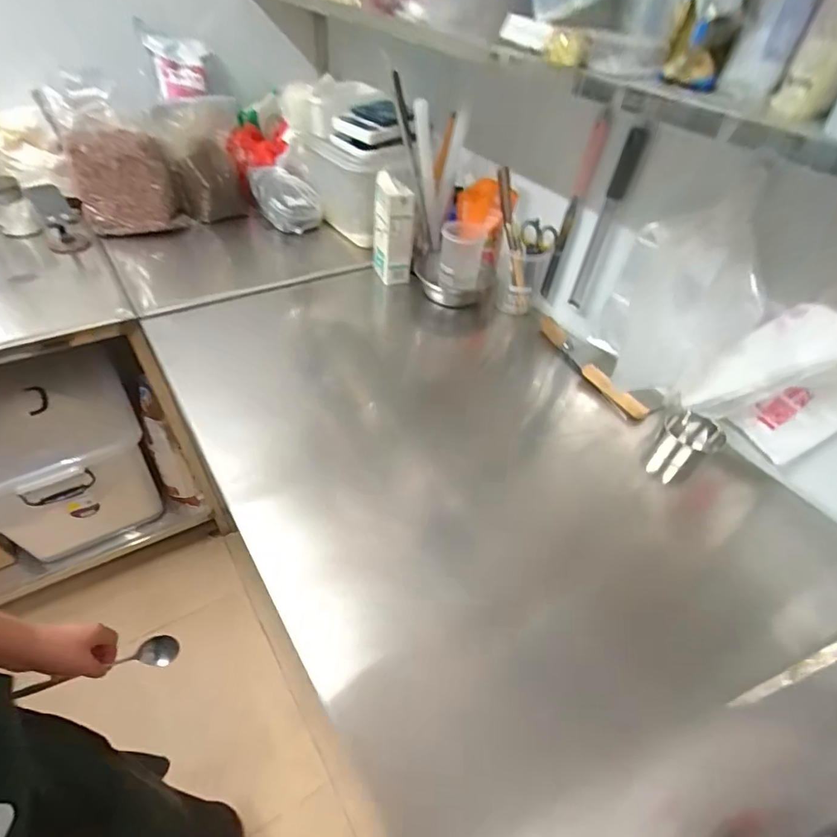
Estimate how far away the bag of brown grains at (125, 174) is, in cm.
111.7
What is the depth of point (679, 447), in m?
0.749
